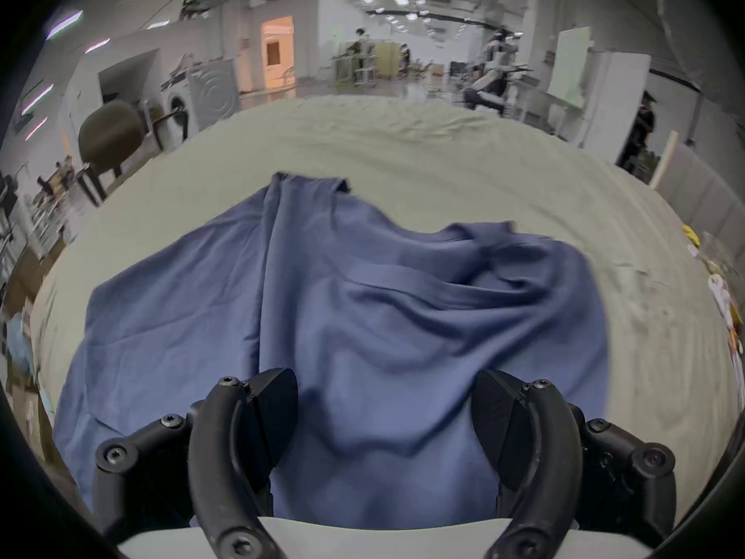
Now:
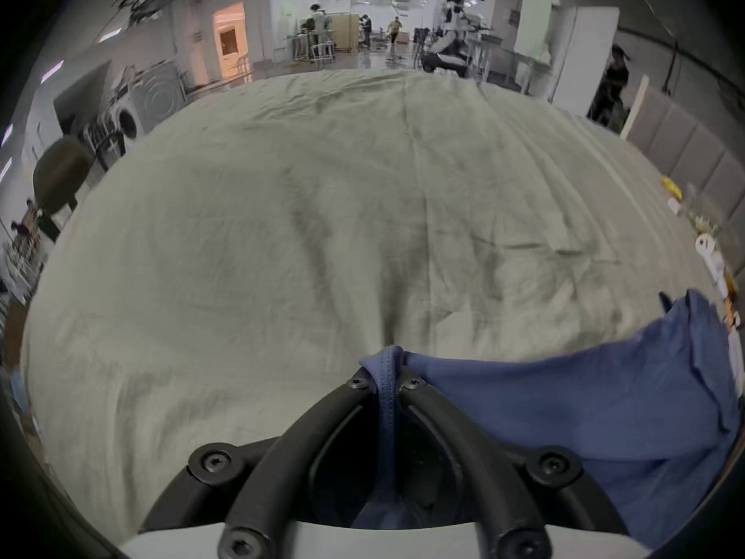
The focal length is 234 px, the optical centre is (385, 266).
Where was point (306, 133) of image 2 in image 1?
[474, 163]
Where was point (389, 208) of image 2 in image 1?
[569, 238]
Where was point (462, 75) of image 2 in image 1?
[501, 114]
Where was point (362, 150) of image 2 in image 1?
[528, 191]
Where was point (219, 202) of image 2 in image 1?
[444, 202]
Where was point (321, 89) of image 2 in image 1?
[438, 119]
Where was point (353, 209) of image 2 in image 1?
[553, 235]
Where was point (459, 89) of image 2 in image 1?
[541, 142]
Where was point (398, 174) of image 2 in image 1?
[560, 216]
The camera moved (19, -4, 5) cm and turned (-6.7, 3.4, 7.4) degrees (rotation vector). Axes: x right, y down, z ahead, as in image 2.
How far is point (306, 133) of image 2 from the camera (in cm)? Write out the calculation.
In image 1: (474, 163)
Lens distortion: too large to triangulate
Depth by eye: about 24.9 cm
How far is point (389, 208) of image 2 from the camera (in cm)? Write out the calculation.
In image 1: (569, 238)
Lens distortion: too large to triangulate
Depth by eye: about 17.1 cm
